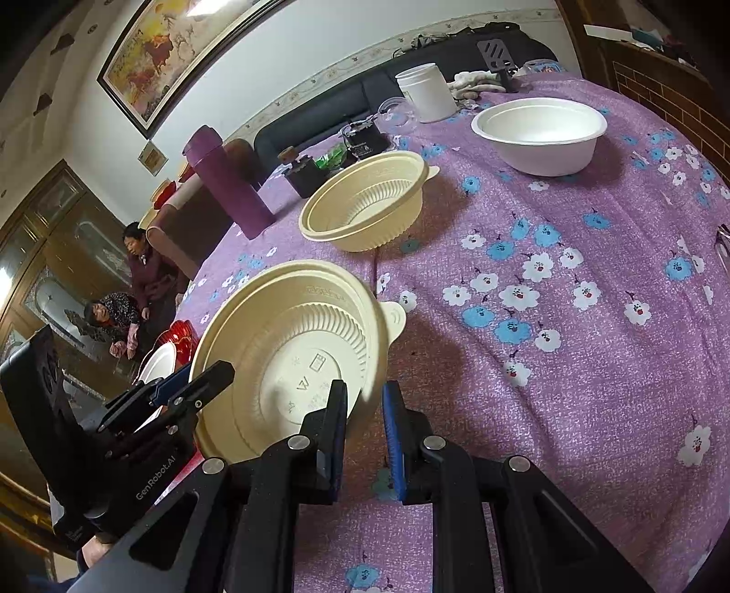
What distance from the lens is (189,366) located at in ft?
0.586

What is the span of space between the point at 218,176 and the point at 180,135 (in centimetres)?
207.5

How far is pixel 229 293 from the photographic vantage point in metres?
0.388

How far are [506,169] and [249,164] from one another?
1.870 m

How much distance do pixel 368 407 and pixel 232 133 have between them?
2.209 m

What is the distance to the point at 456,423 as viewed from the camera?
0.144 metres

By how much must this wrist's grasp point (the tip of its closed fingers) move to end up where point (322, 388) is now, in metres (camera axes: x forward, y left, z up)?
(0.045, 0.025, -0.011)

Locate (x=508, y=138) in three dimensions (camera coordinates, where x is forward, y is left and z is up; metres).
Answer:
(0.244, -0.172, 0.204)

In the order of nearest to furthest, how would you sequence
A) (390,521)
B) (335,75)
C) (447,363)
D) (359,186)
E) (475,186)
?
(390,521) → (447,363) → (475,186) → (359,186) → (335,75)

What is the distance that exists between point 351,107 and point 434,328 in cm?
149.8

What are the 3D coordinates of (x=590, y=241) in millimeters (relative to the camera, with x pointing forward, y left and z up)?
(153, -173, 55)

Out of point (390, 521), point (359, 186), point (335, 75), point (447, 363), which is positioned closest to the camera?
point (390, 521)

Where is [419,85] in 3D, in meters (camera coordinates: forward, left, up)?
(0.351, -0.100, 0.391)

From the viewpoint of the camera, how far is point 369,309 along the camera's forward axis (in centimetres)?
13.9

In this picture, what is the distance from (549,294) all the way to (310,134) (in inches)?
63.89

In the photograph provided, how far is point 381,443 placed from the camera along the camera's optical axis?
0.159m

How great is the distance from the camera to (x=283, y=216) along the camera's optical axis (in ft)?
1.475

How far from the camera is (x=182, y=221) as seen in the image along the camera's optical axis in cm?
120.3

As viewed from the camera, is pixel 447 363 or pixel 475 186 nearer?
pixel 447 363

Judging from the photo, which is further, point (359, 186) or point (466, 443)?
point (359, 186)

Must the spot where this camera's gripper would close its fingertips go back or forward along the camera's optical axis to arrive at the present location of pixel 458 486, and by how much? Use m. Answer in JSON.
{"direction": "back", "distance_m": 0.070}

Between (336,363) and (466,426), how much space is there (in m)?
0.089

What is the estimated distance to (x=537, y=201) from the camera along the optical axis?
0.199 m

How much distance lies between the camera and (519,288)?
0.554 feet

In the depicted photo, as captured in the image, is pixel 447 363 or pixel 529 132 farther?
pixel 529 132

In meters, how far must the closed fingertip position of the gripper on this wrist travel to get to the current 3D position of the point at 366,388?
0.011

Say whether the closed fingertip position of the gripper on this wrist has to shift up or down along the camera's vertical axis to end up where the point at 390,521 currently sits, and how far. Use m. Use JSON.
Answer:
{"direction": "down", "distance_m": 0.080}
